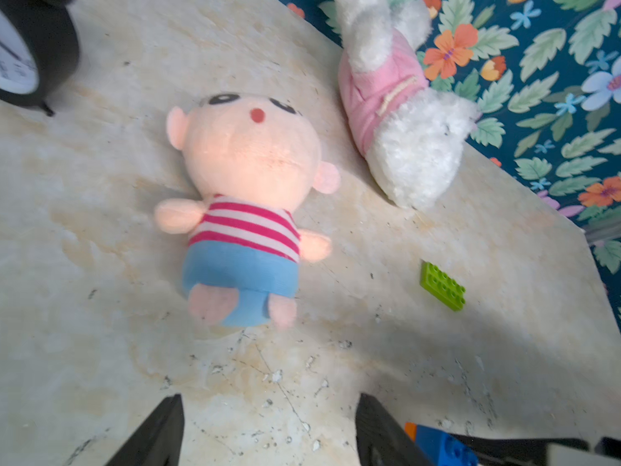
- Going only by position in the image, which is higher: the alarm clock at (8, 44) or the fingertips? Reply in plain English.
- The alarm clock at (8, 44) is higher in the image.
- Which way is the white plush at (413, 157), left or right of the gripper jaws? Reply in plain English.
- To center on the white plush at (413, 157), the arm must translate right.
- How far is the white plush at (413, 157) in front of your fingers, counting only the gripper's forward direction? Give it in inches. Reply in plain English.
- Measured along the approach axis, the fingertips are short of the white plush at (413, 157) by 9.2 in.
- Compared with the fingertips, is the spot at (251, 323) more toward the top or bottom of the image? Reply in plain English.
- The spot at (251, 323) is closer to the top edge than the fingertips.
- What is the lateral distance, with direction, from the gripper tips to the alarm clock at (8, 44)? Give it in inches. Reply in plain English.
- Lining my fingers up with the alarm clock at (8, 44) takes a sideways move of 6.7 in to the left.
